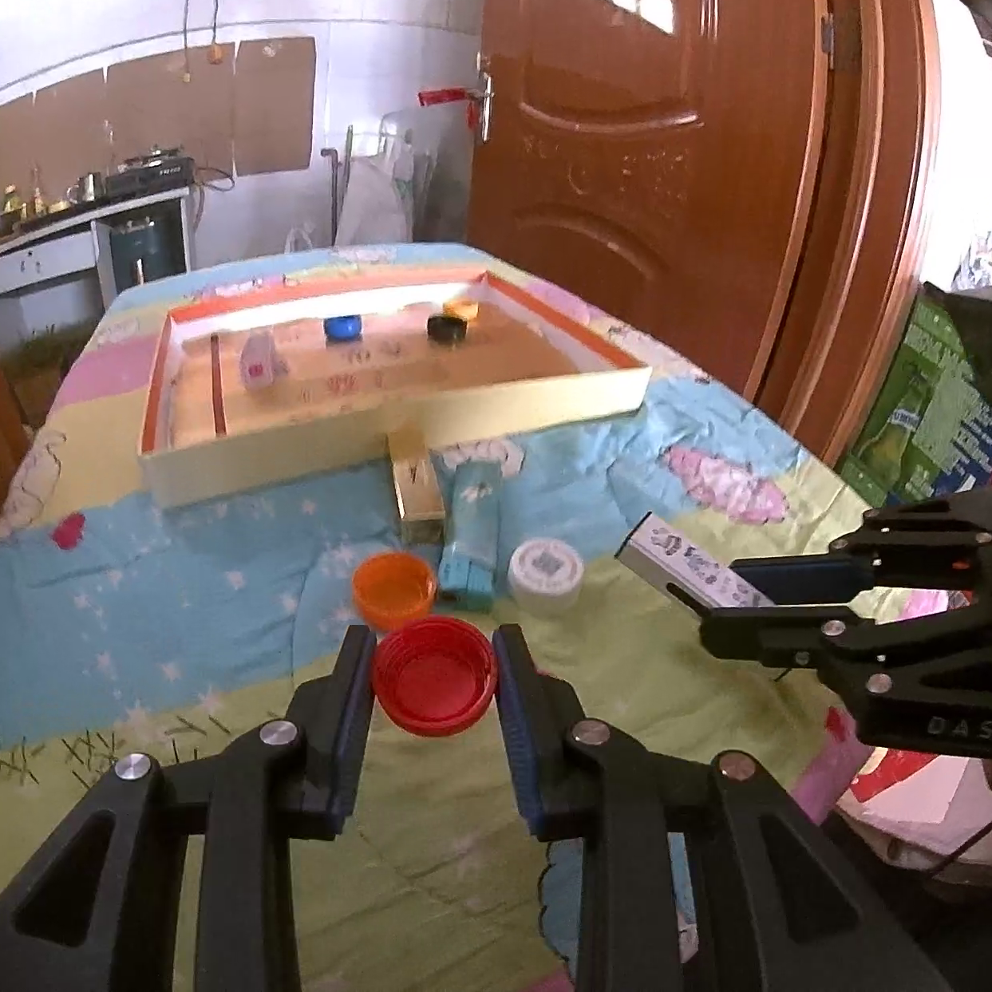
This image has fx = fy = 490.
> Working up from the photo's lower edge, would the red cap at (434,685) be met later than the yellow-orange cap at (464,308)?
no
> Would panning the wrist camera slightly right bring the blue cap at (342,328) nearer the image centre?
no
